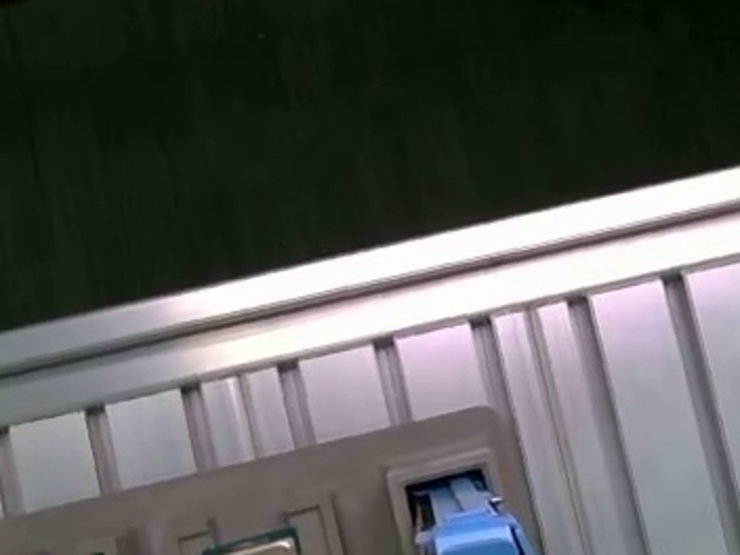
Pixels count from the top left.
Prompt: distance from camera to pixel (146, 429), in mm? A rough figure will do. Tell me briefly.
Response: Somewhere near 331 millimeters.

Prompt: Pixel (204, 110) is how far from pixel (297, 83), in mm? A rough figure will do. Tell me briefly.
Response: Roughly 134 millimeters.

Prompt: how far away is pixel (629, 129) from the camera in this shot
[mm] A rough figure will do. Answer in a sentence.
Response: The depth is 1164 millimeters.

Prompt: Pixel (146, 429) is how far from pixel (434, 364), in mm? A rough figure will do. Answer in a sentence.
Response: It comes to 117 millimeters.

Prompt: Depth to pixel (434, 364), please. [mm] A rough figure will do. Tell me briefly.
Response: 329 millimeters from the camera.

Prompt: Tell me the distance between the camera and pixel (297, 83). [mm] A rough figure will do. Tell me briefly.
Response: 1188 millimeters.

Prompt: What depth does the camera see pixel (204, 110) at, in mm? A rough figure will do. Tell me briefly.
Response: Around 1188 millimeters.

